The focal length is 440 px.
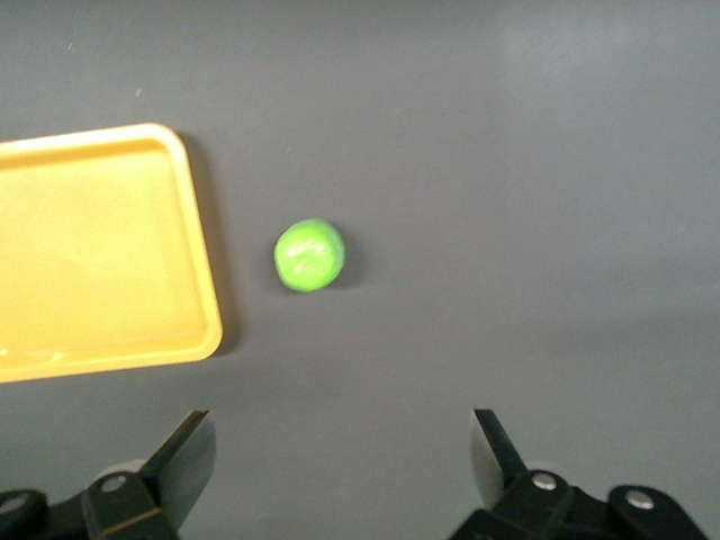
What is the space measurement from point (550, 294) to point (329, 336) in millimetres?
266

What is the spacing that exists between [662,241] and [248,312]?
0.49m

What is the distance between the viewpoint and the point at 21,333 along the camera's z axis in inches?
20.86

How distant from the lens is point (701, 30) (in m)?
0.45

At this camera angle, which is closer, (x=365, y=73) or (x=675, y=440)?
(x=365, y=73)

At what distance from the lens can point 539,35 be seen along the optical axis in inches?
17.74

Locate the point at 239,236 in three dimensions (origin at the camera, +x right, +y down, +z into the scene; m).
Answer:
(-0.142, -0.040, 0.501)

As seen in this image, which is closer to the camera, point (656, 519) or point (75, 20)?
point (656, 519)

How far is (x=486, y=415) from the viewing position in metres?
0.14

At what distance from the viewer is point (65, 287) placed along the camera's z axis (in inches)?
20.41

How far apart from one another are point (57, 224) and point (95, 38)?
8.28 inches

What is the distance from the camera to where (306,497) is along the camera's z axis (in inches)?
22.42

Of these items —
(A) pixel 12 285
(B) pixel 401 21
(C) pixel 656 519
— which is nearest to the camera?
(C) pixel 656 519

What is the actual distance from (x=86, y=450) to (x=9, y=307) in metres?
0.20

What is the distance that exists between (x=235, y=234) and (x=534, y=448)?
0.45 metres

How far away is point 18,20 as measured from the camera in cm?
46.0

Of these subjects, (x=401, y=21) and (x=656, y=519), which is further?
(x=401, y=21)

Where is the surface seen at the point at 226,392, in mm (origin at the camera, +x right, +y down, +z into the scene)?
(-169, 150, 540)

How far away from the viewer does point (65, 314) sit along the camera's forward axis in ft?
1.72

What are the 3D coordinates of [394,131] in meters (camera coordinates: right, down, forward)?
(0.034, -0.153, 0.474)

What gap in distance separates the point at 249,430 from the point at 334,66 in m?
0.44

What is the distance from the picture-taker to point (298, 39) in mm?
456

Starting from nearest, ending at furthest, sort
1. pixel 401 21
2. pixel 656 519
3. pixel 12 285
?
pixel 656 519 → pixel 401 21 → pixel 12 285
